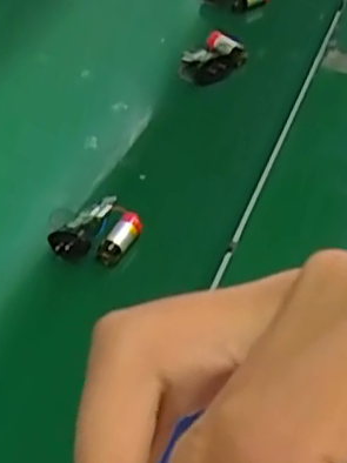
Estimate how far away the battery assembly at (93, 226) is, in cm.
48.9
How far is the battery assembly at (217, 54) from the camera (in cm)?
65.2
